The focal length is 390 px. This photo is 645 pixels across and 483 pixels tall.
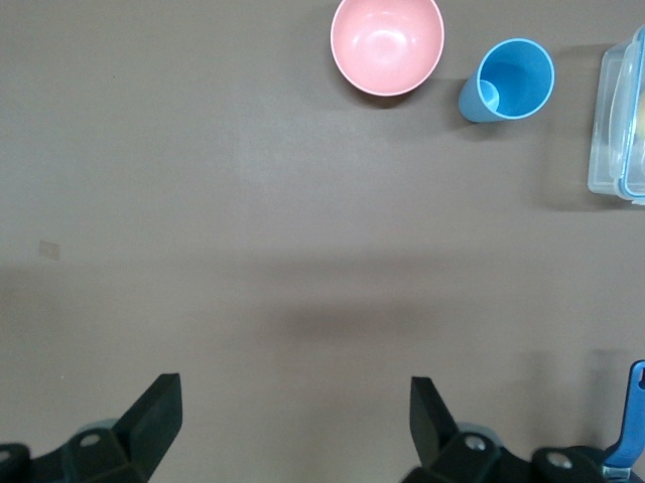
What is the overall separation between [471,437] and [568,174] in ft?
1.76

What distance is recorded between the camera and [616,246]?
541 mm

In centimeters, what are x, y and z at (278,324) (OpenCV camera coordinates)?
(-6.7, 11.8, 56.4)

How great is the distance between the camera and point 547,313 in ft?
1.82

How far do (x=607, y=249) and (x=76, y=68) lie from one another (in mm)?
773

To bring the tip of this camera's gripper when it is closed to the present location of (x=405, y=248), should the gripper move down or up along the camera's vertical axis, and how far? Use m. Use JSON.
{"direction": "up", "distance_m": 0.053}

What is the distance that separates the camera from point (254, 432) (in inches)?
23.16

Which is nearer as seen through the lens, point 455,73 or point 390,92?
point 390,92

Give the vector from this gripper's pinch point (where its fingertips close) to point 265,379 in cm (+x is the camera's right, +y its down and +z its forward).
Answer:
(-7.7, 14.3, 41.3)

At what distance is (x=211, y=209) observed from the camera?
0.54 m

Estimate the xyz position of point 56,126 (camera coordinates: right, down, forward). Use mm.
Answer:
(-370, -161, 533)

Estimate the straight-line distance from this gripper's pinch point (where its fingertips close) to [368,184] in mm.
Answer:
404

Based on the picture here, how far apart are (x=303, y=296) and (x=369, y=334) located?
4.33 inches

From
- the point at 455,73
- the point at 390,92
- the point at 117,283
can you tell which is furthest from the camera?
the point at 117,283

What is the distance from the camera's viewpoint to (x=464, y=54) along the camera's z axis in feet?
1.68

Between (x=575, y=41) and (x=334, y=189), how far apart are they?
1.220ft

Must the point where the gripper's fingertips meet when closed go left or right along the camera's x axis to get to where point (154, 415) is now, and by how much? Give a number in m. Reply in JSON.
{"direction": "left", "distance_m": 0.045}

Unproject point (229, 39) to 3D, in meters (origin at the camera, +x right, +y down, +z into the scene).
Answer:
(-0.127, -0.271, 0.514)

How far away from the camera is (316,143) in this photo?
0.53m

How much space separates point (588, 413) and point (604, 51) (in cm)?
51.0

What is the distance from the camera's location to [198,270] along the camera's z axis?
1.824 feet

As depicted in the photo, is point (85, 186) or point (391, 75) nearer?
point (391, 75)

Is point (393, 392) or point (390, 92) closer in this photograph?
point (390, 92)

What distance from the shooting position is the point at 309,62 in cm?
51.7

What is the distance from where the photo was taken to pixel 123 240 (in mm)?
552

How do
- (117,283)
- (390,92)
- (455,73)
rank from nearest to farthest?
1. (390,92)
2. (455,73)
3. (117,283)

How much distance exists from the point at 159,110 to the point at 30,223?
250 mm
